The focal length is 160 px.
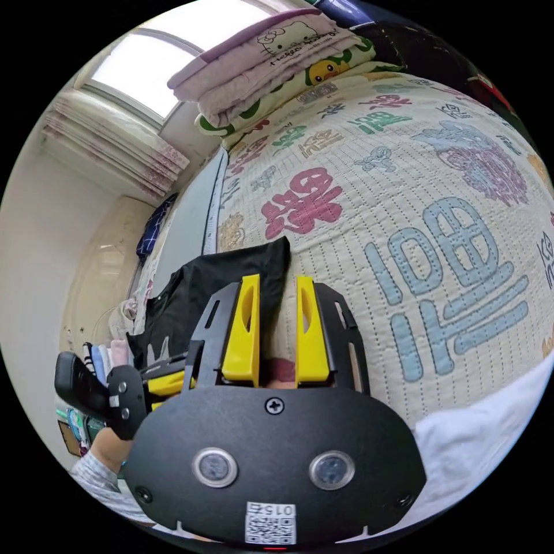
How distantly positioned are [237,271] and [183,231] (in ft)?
1.839

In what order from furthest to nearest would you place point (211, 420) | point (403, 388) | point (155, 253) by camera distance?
point (155, 253), point (403, 388), point (211, 420)

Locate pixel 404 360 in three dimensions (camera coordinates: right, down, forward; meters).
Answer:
(0.135, 0.083, 0.126)

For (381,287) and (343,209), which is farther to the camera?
(343,209)

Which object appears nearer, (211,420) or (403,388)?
(211,420)

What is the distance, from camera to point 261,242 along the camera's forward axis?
324mm

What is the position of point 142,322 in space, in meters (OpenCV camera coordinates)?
(-0.883, 0.267, 0.831)

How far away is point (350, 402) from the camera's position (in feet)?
0.143

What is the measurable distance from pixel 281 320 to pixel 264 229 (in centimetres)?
19.5

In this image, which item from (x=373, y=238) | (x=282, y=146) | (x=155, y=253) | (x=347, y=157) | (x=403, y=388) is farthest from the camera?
(x=155, y=253)

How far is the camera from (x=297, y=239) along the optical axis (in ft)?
0.886

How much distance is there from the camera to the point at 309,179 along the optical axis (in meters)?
0.295

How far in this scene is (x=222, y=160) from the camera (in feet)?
2.767

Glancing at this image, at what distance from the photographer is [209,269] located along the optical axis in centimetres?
38.8

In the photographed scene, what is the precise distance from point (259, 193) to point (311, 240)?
0.780 ft

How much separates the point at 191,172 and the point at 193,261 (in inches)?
76.68

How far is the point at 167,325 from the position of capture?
0.456 meters

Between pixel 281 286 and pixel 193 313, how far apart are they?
0.804 feet

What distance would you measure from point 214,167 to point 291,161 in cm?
81.1

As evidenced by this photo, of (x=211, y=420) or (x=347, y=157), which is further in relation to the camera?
(x=347, y=157)

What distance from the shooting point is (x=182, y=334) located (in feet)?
1.196

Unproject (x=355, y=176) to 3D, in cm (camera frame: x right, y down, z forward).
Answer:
(13.9, -18.2, 22.9)

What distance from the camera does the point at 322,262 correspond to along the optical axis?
8.93 inches
